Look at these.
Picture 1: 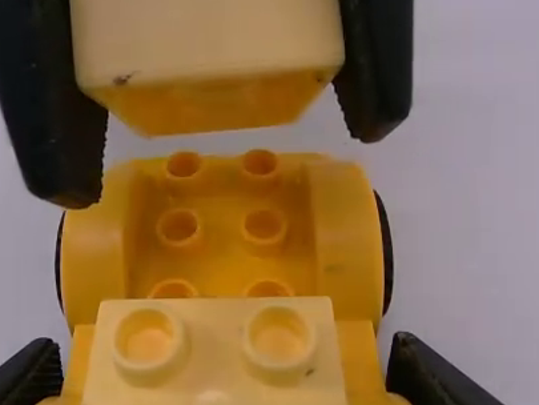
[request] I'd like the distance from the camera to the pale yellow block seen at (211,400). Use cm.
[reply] Its depth is about 6.3cm.
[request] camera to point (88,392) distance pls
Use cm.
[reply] Roughly 6.3cm.
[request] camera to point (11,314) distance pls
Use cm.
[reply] 11.3cm.
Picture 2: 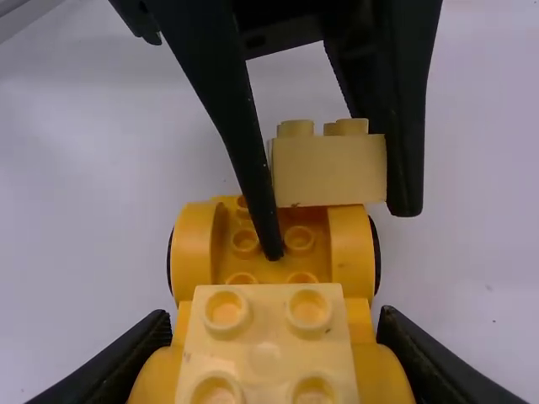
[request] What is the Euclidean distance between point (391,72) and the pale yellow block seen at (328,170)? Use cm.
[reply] Straight line: 2.8cm.
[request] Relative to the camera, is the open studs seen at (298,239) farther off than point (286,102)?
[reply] No.
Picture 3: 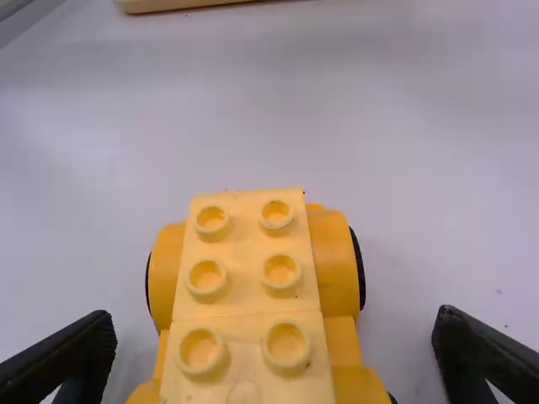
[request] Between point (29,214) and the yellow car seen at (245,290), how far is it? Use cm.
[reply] I'd say 13.1cm.
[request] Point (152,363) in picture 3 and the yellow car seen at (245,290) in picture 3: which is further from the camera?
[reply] Point (152,363) in picture 3 is further.
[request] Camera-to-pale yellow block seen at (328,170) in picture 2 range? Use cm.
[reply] The pale yellow block seen at (328,170) in picture 2 sits about 9.1cm away.
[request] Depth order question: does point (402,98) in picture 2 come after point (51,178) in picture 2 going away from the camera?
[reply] No.
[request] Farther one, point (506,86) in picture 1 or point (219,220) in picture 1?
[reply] Point (506,86) in picture 1 is the more distant one.
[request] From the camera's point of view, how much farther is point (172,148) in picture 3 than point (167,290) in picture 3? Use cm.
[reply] 8.9cm more distance.
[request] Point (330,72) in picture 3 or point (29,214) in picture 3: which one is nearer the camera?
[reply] Point (29,214) in picture 3, by the look of it.
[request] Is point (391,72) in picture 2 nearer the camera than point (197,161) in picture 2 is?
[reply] Yes.
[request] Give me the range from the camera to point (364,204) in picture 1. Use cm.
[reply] Estimated at 9.3cm.
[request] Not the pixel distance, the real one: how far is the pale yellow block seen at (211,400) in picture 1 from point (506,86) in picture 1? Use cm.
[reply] My estimate is 14.2cm.
